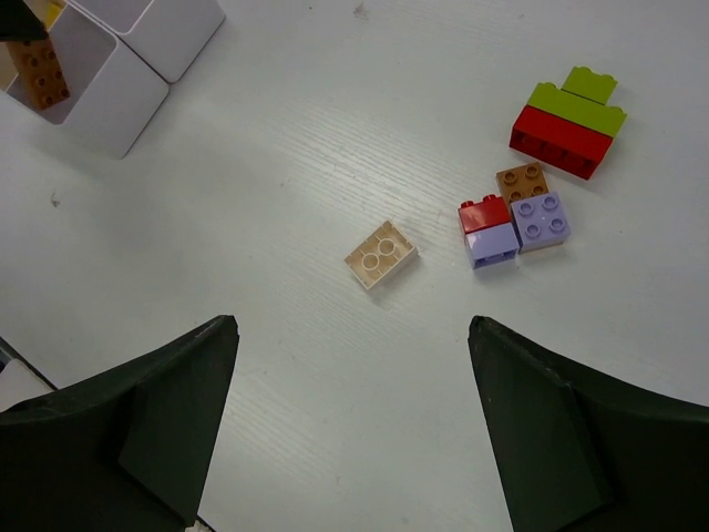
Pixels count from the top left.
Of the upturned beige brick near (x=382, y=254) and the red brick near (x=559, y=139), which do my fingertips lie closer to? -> the upturned beige brick
